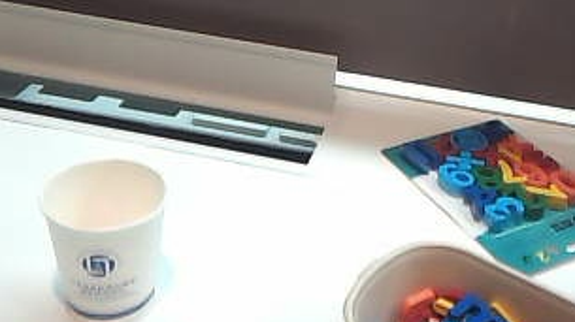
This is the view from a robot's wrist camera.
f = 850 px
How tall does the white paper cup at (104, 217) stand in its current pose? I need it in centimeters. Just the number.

8.4

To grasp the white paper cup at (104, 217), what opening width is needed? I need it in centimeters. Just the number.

6.0

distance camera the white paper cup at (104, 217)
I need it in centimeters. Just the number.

54.5

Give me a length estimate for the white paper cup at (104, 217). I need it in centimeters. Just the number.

9.5

